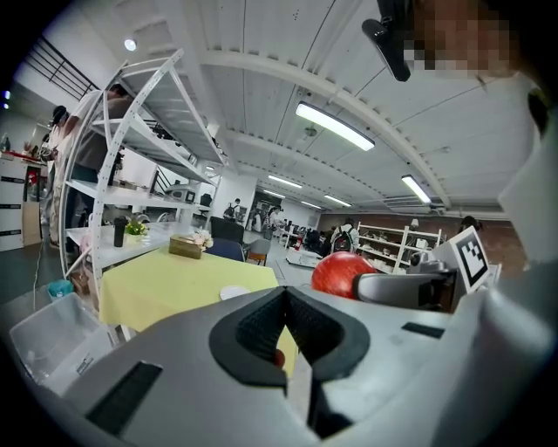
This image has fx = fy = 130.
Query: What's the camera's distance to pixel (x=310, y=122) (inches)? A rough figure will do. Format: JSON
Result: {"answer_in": 76}
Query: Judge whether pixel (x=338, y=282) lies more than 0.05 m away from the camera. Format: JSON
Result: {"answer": true}
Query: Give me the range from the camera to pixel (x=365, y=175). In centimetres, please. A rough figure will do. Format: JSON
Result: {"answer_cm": 296}
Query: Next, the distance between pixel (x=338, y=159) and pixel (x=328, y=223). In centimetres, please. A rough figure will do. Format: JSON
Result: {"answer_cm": 309}
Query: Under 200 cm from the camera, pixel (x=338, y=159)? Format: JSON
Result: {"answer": false}
